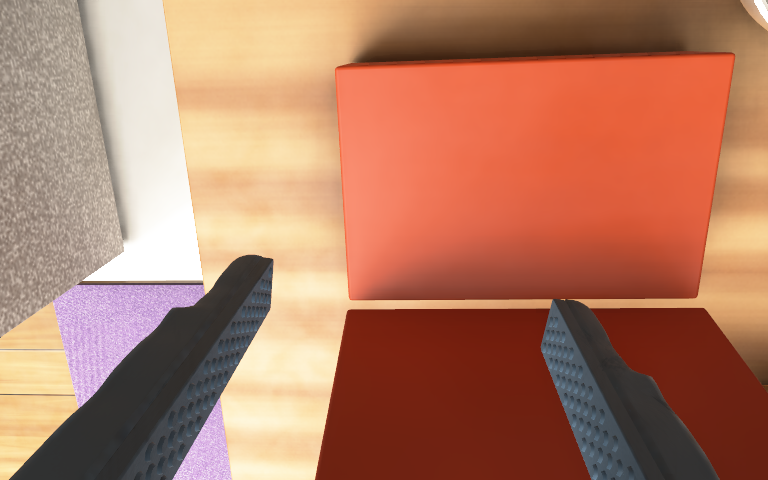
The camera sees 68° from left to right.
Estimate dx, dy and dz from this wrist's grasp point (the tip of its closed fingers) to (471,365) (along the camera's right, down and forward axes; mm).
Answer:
(32, 37, 85)

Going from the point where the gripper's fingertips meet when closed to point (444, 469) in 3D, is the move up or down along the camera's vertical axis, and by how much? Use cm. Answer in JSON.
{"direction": "down", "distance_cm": 6.4}

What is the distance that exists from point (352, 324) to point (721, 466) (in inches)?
6.39

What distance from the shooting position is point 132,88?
45.08 inches

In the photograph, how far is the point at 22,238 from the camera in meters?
0.920

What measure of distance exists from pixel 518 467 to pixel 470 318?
0.293ft

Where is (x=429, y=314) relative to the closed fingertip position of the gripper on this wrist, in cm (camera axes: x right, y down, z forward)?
(1.6, 1.9, 11.9)

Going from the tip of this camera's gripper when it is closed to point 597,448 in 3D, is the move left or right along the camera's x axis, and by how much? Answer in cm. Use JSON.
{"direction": "right", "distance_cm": 3.6}

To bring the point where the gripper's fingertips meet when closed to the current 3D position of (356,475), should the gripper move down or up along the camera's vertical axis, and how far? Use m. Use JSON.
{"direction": "down", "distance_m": 0.066}

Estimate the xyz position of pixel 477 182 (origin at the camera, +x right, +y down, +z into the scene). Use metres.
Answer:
(0.046, -0.028, 0.276)

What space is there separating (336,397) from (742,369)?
0.174 metres

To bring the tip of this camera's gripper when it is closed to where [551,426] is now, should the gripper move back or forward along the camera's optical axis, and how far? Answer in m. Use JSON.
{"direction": "forward", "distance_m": 0.053}

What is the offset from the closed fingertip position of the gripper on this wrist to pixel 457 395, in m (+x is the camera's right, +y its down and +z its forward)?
(0.023, 0.046, 0.069)

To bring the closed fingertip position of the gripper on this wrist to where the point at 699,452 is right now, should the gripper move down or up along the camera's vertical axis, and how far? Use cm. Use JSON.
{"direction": "down", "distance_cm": 2.0}

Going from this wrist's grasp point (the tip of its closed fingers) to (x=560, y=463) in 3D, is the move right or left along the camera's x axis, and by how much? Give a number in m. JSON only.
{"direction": "right", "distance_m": 0.056}

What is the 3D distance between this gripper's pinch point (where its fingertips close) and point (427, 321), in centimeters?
11.7

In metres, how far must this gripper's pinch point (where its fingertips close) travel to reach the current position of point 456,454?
0.077

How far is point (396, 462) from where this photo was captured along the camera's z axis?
0.683 feet

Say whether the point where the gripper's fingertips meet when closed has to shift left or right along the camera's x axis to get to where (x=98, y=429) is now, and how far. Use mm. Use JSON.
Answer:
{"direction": "left", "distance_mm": 52}

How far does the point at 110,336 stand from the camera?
1365mm
